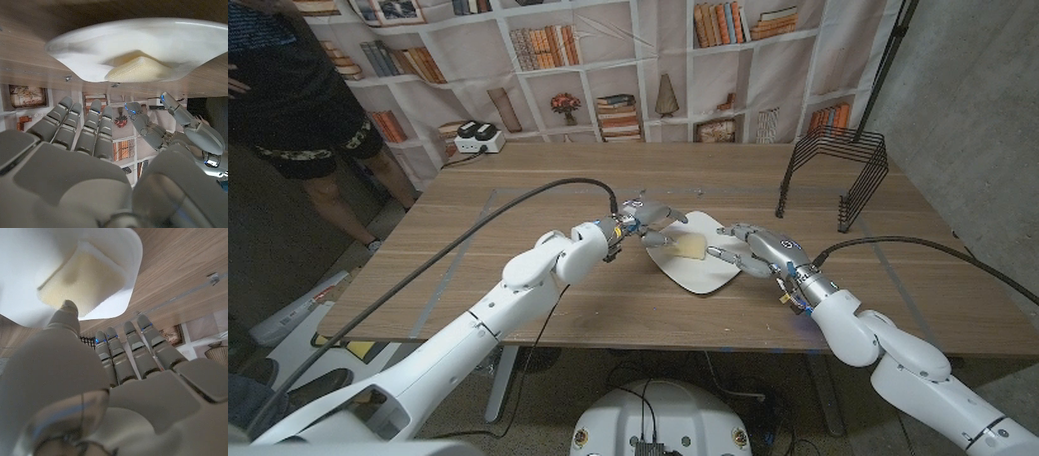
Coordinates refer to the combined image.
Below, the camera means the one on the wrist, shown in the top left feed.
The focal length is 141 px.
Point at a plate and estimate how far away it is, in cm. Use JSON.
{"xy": [148, 34], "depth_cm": 13.7}
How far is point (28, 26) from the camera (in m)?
0.15
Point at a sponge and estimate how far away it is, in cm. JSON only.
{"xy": [138, 68], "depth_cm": 20.8}
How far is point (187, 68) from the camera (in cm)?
22.0
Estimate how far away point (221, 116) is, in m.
1.72
